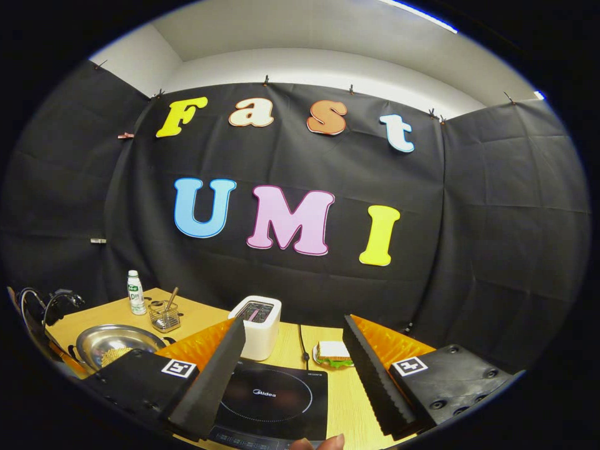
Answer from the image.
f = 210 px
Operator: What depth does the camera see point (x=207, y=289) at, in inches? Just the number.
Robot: 33.9
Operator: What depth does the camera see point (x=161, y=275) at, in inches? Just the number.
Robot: 32.7
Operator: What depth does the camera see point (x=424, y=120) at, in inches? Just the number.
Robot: 37.9
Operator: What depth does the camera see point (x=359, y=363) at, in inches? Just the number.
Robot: 3.5
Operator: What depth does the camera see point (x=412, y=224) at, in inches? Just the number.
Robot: 35.2
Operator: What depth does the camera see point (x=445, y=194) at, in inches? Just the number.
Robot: 35.4
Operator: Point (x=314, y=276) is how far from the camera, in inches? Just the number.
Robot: 34.8
